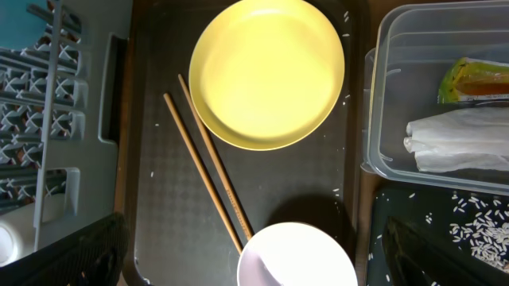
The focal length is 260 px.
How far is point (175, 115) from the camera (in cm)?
34.6
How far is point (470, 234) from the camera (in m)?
0.257
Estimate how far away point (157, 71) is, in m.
0.360
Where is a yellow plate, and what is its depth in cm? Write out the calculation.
Position in the image: (267, 67)
Edges: (189, 75), (343, 75)
Apparent size = 343 - 189 = 154 px
Actual size: about 18.5 cm
Distance from the camera = focal length * actual size / apparent size = 260 * 18.5 / 154 = 31.2 cm
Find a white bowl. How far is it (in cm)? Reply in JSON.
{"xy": [292, 257], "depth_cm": 29.9}
